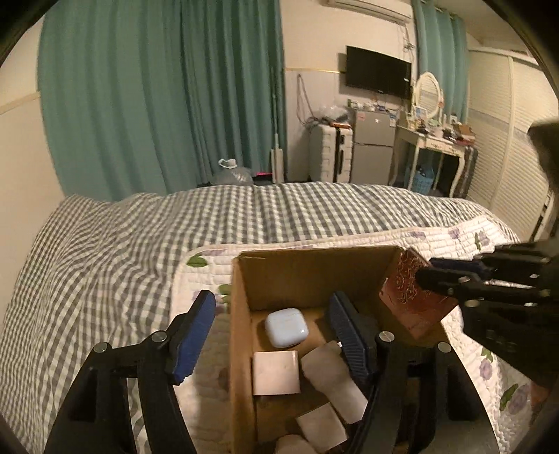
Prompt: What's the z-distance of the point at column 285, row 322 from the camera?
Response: approximately 24.4 centimetres

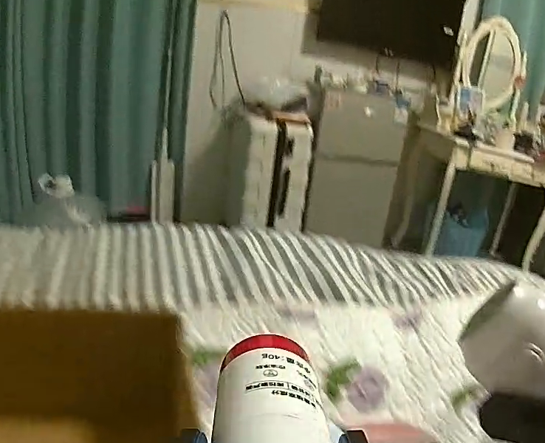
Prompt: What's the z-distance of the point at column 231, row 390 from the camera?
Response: approximately 12.3 centimetres

